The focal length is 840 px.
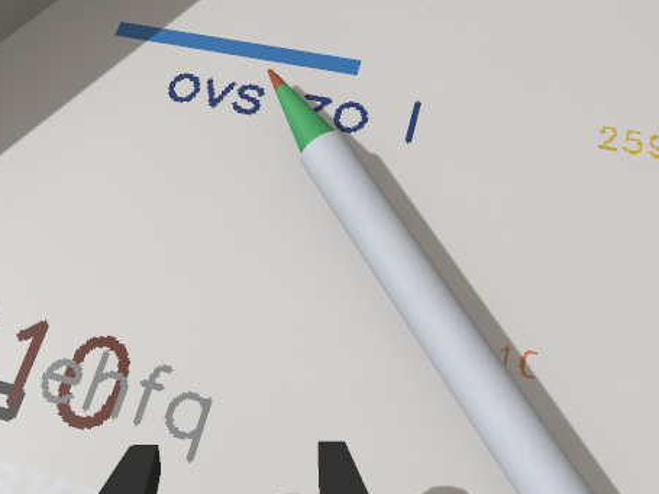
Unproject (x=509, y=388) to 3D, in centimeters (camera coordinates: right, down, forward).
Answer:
(2.6, 2.1, 12.6)

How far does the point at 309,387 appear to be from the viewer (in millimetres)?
137

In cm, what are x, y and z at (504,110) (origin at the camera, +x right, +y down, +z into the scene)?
(3.2, -2.5, 15.5)

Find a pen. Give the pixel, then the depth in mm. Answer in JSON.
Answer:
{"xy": [454, 341], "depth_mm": 129}

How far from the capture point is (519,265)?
143 millimetres

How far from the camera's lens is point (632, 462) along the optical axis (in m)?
0.13

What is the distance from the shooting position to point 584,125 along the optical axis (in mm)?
152

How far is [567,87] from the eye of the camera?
0.511ft

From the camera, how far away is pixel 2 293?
14.7cm

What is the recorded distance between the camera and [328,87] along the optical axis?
160 mm

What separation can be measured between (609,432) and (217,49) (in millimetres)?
99

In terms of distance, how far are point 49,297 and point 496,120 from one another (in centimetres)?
8.6

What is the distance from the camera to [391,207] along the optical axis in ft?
0.46
